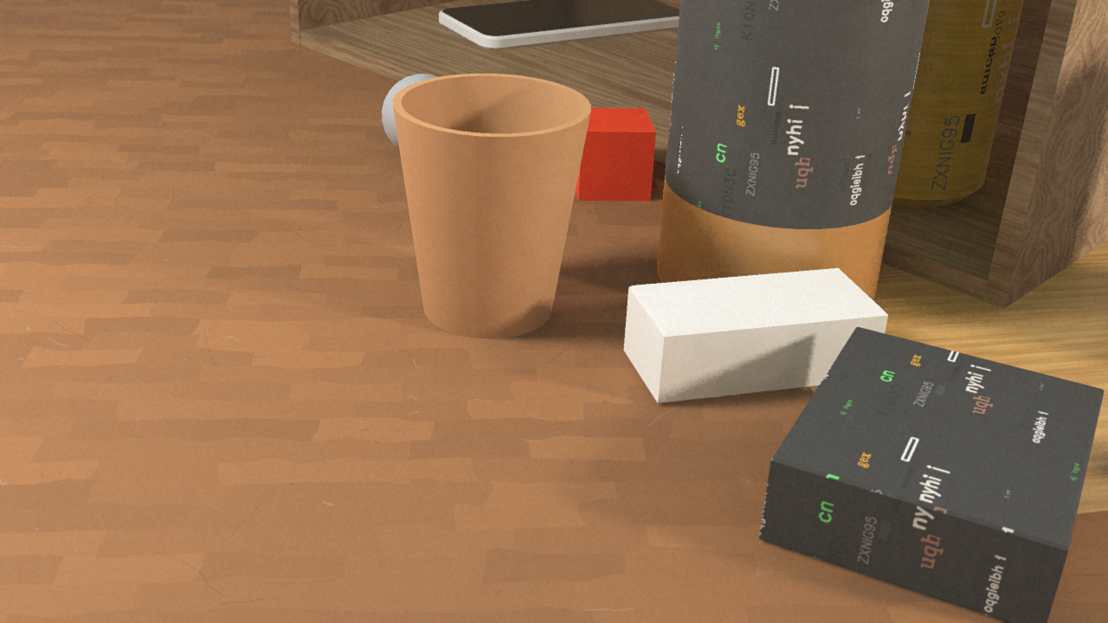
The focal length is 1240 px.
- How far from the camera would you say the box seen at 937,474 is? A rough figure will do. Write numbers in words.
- Thirty-three centimetres
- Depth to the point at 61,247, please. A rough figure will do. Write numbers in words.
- Fifty centimetres
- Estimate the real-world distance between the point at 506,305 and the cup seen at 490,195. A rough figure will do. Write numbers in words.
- Five centimetres
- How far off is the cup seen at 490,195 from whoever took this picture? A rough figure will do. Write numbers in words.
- Forty-one centimetres
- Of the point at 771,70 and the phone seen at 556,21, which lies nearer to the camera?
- The point at 771,70
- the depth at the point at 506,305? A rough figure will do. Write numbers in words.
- Forty-four centimetres
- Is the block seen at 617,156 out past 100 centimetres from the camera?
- Nope
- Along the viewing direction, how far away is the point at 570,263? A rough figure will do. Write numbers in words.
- Fifty centimetres
